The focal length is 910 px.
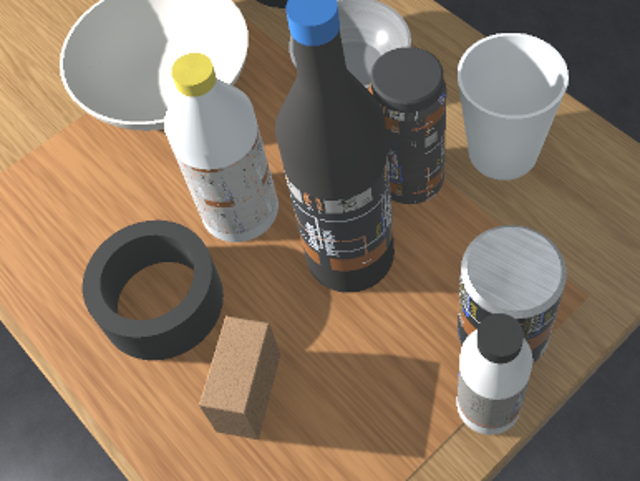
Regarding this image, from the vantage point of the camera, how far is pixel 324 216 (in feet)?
2.15

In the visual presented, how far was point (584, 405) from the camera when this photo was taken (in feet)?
5.19

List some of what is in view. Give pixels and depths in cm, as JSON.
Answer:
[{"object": "box", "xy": [241, 378], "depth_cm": 66.8}, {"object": "jar", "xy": [412, 121], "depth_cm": 68.6}, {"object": "bottle", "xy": [493, 375], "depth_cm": 60.3}]

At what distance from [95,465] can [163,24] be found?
965mm

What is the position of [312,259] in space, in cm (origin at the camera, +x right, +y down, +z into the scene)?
(-0.6, 1.5, 73.8)

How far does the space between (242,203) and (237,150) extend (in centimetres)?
6.9

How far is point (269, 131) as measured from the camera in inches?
33.57

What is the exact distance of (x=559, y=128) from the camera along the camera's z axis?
82.3 cm

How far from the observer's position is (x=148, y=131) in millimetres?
867

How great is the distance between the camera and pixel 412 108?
675 millimetres

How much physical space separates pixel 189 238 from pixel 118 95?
0.704 ft

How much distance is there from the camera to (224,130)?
67.4 centimetres

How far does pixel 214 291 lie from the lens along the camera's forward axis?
29.21 inches

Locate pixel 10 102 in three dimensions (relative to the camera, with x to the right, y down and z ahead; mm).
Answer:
(-305, -137, 903)
